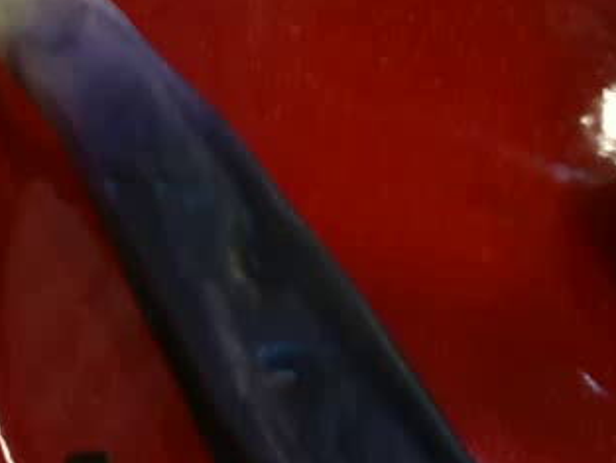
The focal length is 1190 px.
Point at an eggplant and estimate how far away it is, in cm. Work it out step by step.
Location: (209, 239)
Opposite edges: (161, 343), (325, 254)
Size in the image = √((325 - 161)² + (343 - 254)²) = 187 px
Actual size ≈ 3.6 cm
Distance = focal length × actual size / size in the image = 1190 × 3.6 / 187 = 22.9 cm
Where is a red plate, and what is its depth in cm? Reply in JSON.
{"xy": [408, 40], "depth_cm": 28.3}
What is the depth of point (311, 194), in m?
0.272
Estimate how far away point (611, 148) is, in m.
0.271
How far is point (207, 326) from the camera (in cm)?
21.7
